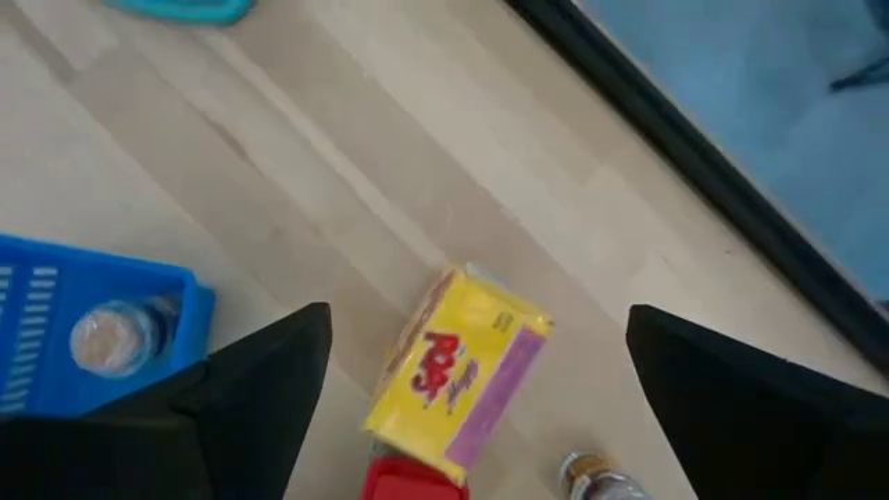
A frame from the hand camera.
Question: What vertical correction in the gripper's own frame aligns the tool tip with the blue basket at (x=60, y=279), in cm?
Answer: 5.4 down

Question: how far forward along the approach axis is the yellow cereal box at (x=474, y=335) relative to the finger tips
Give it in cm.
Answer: 4.4

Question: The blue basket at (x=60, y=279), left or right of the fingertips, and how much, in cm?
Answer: 23.5 left

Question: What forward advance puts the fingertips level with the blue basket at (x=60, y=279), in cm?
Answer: 14.4

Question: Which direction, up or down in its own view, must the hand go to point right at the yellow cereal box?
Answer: down

